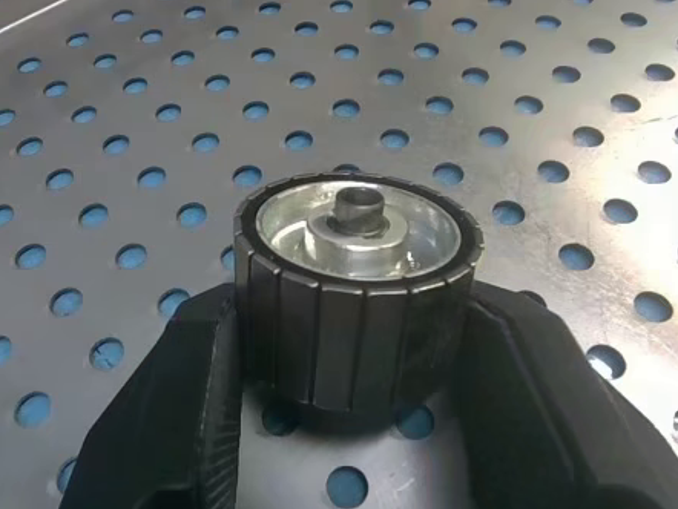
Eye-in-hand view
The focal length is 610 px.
dist the metal roller @ x=355, y=238 to the surface at x=325, y=265: 7 millimeters.
nearer of the surface at x=608, y=206 and the surface at x=649, y=399: The surface at x=649, y=399.
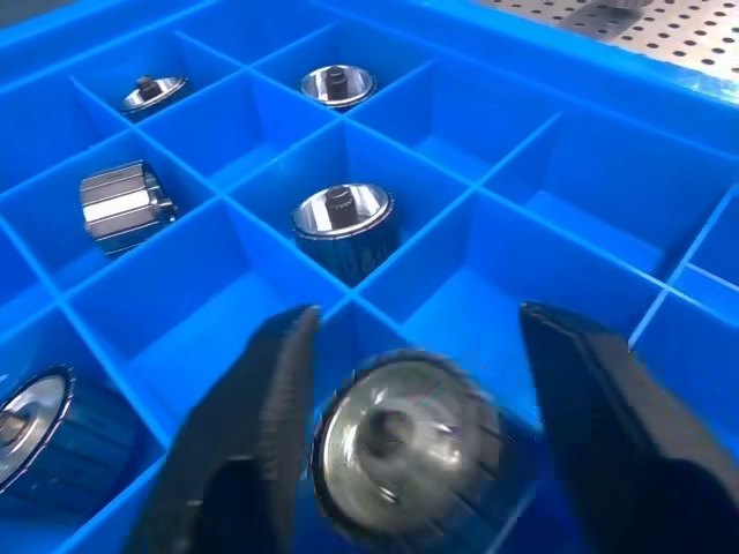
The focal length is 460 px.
dist the shiny silver metal roller @ x=398, y=443 to the surface at x=184, y=335: 91 millimeters.
nearer of the shiny silver metal roller @ x=398, y=443 and the surface at x=364, y=141: The shiny silver metal roller @ x=398, y=443.
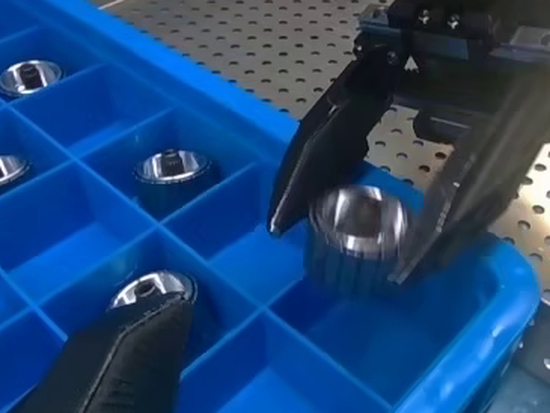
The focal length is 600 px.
dist the twelfth @ x=356, y=235 to the surface at x=249, y=79: 219 millimeters.
nearer of the surface at x=216, y=91 and the twelfth @ x=356, y=235: The twelfth @ x=356, y=235.
